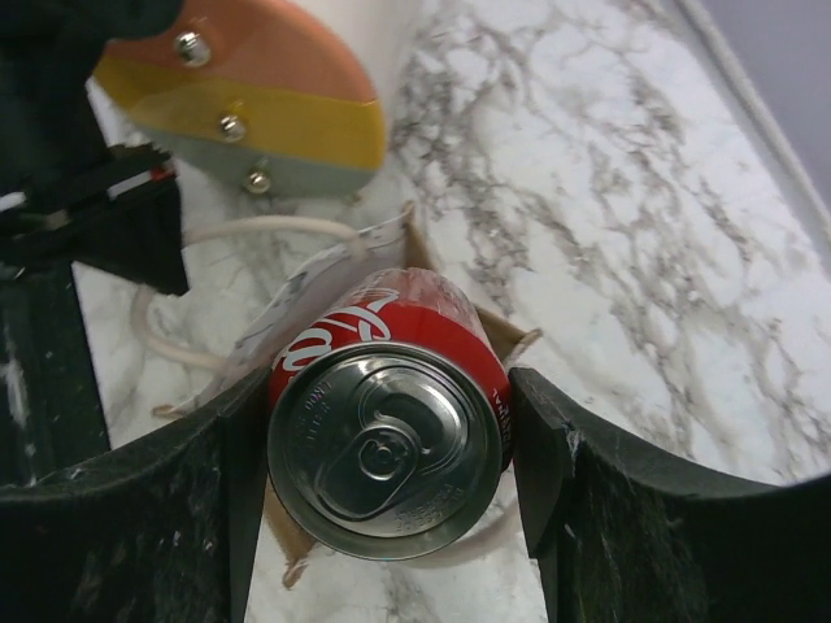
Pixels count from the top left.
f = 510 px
(1) How wide is the red Coke can at column 391, row 438, for grasping purposes? No need to be exact.
Solution: 63 mm
(2) Tell me how far into the scene the red Coke can at column 391, row 438 sits, measured from the camera. No need to be exact.
Solution: 114 mm
